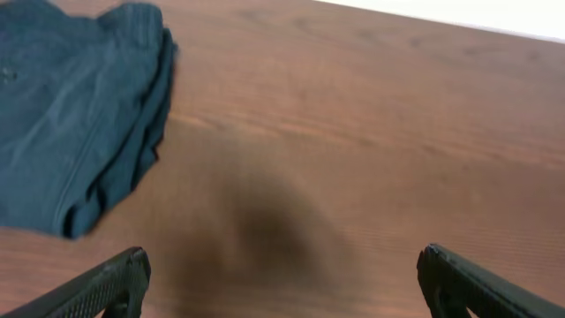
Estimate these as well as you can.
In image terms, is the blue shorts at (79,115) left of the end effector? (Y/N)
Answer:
Y
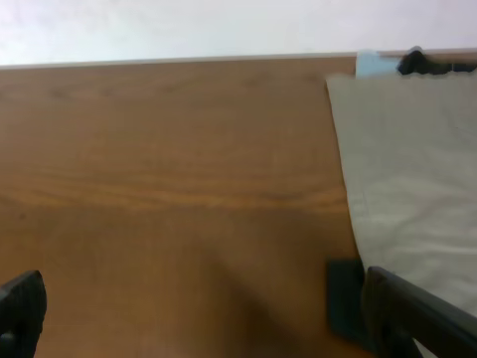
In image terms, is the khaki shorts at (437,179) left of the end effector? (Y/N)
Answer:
N
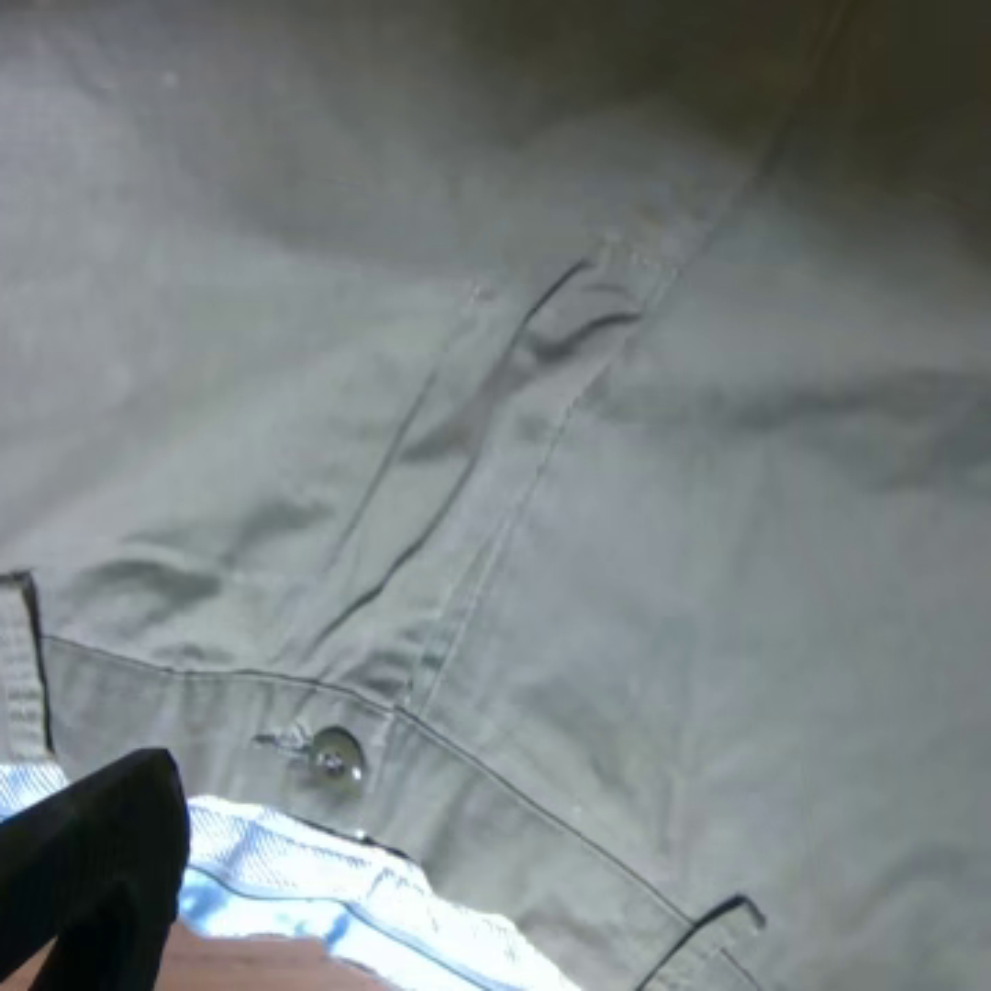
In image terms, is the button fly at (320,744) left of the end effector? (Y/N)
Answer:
Y
